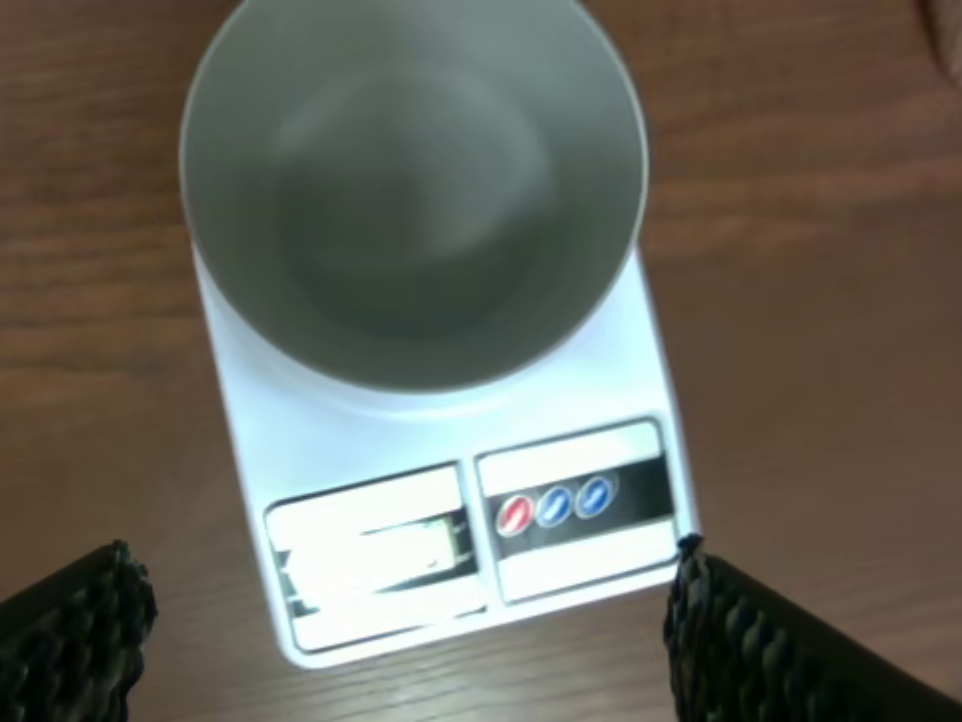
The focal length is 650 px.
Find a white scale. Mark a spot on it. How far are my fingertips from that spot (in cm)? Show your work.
Where the fingertips would meet: at (406, 592), depth ≈ 9.5 cm
White scale: at (383, 474), depth ≈ 22.2 cm
Ahead = object depth − fingertip depth = 22.2 − 9.5 = 12.7 cm
Right of the fingertips ≈ -0.9 cm
Down from the fingertips ≈ 0.5 cm
Total distance = √(ahead² + right² + down²) = √(12.7² + (-0.9)² + 0.5²) = 12.7 cm
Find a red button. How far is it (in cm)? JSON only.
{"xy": [518, 508], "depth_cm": 22.7}
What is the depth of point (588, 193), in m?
0.190
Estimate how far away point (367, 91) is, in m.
0.207
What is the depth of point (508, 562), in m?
0.228
